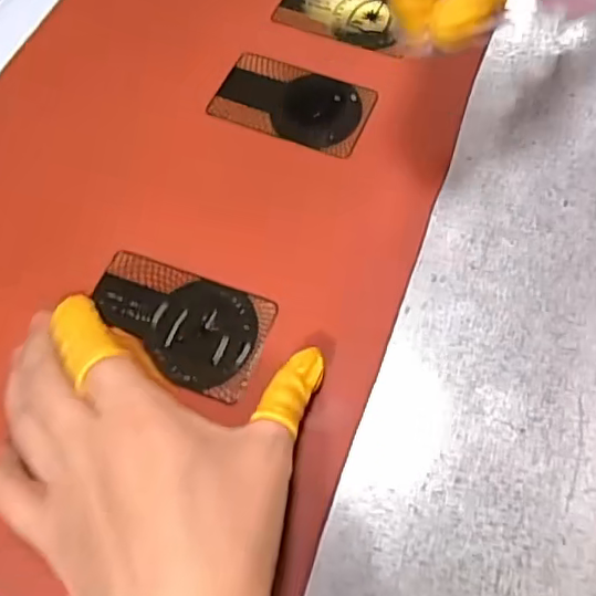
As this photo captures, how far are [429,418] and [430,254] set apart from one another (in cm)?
7.8

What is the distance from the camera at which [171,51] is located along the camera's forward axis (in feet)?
1.285

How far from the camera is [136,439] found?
9.63 inches

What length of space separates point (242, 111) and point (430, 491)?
213 mm

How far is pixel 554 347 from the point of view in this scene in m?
0.298

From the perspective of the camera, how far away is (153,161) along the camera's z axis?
0.364 metres

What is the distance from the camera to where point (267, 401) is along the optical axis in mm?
270

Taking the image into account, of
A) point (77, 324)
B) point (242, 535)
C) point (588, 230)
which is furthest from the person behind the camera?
point (588, 230)

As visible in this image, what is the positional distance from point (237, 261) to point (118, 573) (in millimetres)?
140

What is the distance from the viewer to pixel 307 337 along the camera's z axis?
303mm

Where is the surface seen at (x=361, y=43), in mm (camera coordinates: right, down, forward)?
(37, -151, 362)

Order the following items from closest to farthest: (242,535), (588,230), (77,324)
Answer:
1. (242,535)
2. (77,324)
3. (588,230)

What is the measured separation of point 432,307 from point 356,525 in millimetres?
98

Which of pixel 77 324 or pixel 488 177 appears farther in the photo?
pixel 488 177

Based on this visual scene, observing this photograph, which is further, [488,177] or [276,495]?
[488,177]

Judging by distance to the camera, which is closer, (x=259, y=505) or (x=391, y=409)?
(x=259, y=505)

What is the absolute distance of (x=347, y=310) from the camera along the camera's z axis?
306 millimetres

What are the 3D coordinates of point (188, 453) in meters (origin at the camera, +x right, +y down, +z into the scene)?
(-0.035, 0.050, 0.241)

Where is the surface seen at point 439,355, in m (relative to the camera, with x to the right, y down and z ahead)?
(0.067, 0.025, 0.303)

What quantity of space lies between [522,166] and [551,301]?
0.251 ft

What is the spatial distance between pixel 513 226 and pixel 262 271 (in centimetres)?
12.9

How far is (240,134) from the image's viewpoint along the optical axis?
34.7cm

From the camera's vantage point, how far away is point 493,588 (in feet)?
0.891
